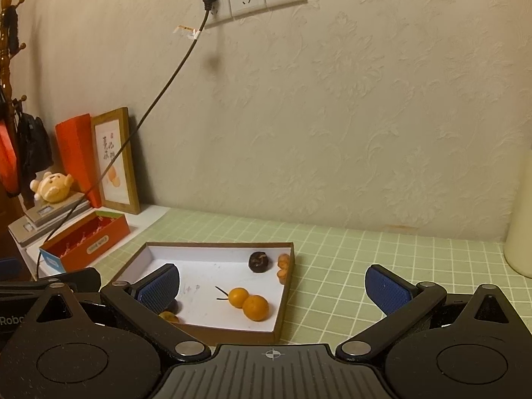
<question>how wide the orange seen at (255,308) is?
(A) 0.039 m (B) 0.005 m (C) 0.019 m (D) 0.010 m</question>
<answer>(A)</answer>
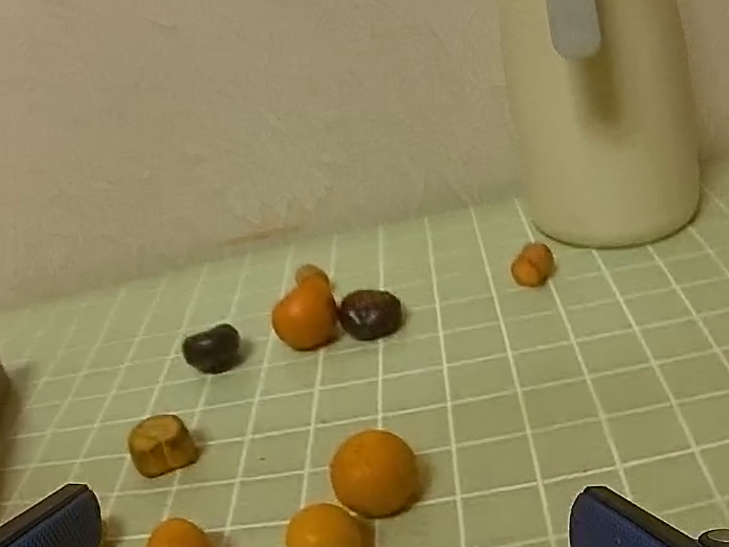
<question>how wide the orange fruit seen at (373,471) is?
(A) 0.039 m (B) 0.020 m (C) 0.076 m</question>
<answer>(A)</answer>
